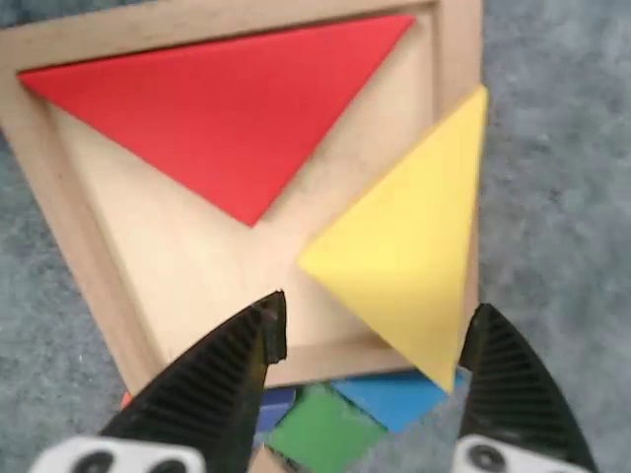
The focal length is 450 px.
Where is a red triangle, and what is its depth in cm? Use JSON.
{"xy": [221, 108], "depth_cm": 11.6}
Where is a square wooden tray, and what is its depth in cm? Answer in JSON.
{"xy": [94, 287], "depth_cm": 13.7}
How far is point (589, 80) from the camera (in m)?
0.13
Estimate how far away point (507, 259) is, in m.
0.15
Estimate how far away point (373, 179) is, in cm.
13.2
